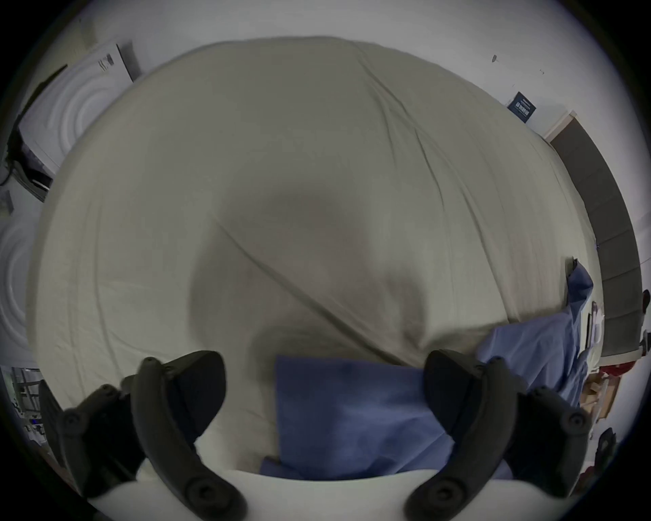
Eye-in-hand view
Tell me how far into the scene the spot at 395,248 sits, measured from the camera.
13.5 cm
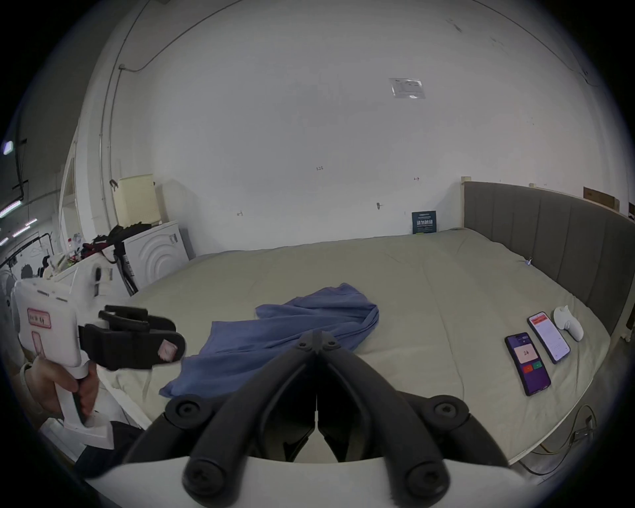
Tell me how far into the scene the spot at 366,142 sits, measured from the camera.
100.8 cm
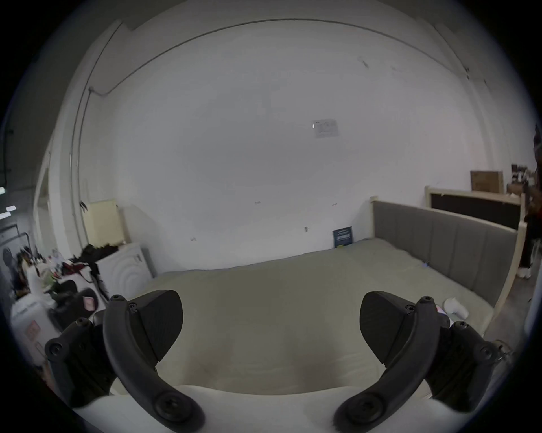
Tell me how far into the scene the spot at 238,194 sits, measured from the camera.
124.7 cm
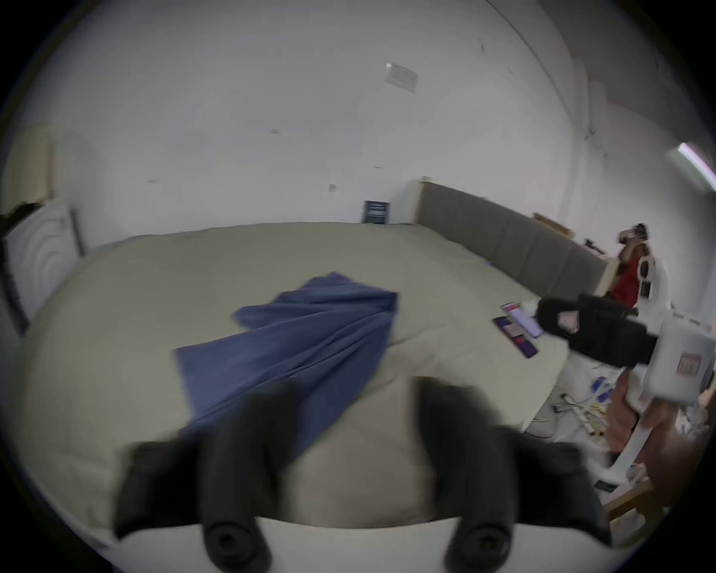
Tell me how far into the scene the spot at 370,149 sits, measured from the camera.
106.8 cm
